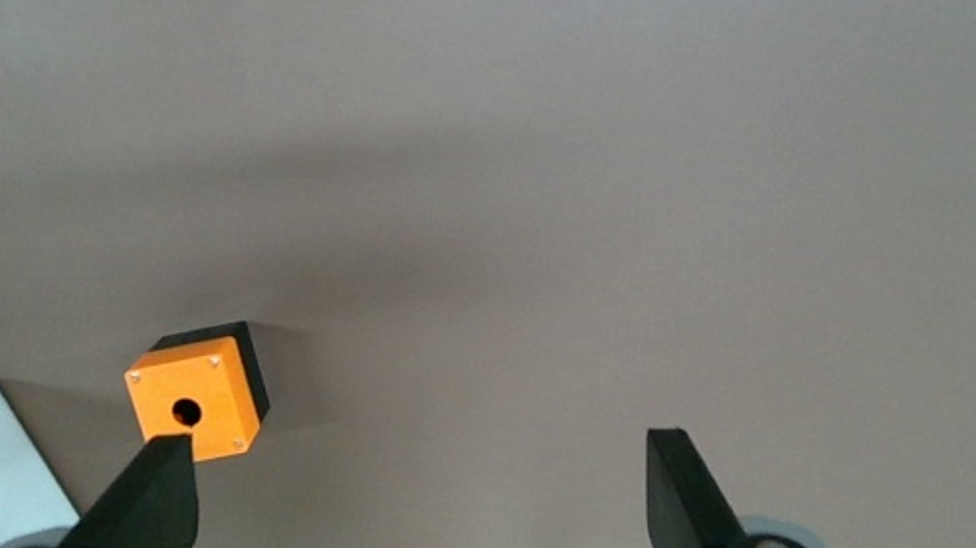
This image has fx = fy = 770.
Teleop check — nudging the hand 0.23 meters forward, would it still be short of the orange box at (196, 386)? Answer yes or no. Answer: yes
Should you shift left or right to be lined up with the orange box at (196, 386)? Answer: left
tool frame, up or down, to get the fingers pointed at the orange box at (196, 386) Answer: down
